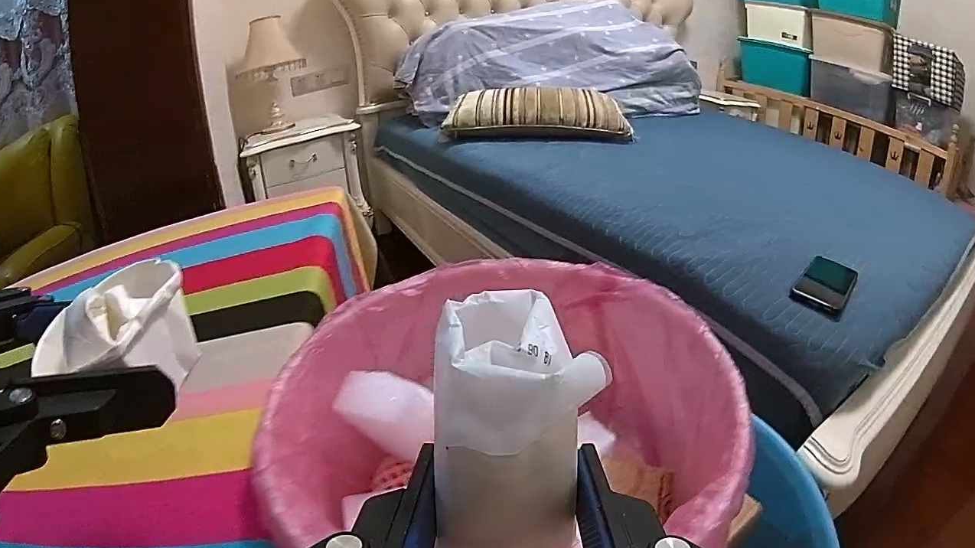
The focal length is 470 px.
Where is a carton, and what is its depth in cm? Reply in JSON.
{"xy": [504, 421], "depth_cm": 8.5}
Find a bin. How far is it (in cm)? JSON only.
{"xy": [657, 329], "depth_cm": 26.2}
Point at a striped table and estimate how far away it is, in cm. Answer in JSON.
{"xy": [122, 451], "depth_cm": 20.4}
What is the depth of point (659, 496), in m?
0.27
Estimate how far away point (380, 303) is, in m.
0.28
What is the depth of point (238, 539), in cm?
17.0
